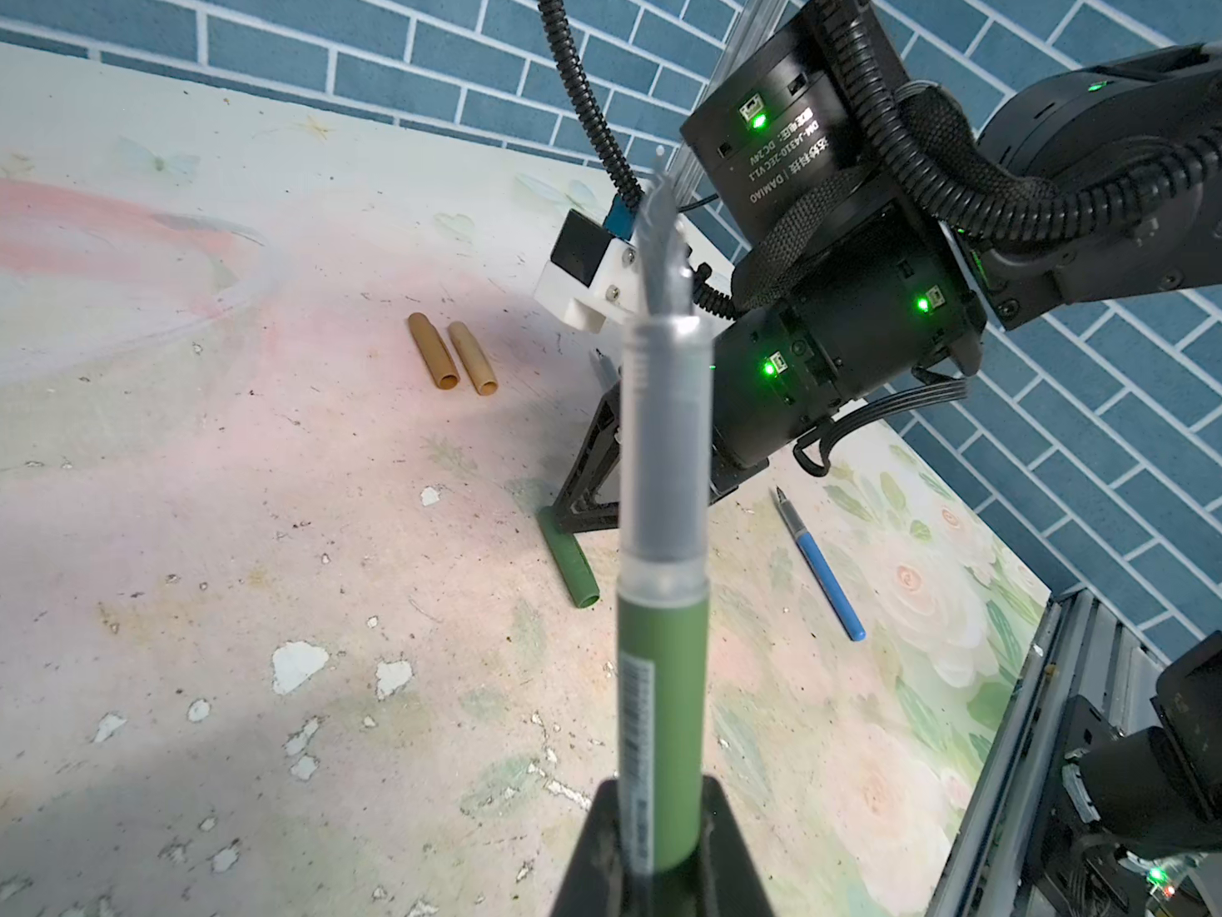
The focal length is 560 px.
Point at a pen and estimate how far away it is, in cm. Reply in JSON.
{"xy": [784, 505], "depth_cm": 44.5}
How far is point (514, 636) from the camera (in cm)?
27.3
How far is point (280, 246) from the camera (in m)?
0.368
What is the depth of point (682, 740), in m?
0.067
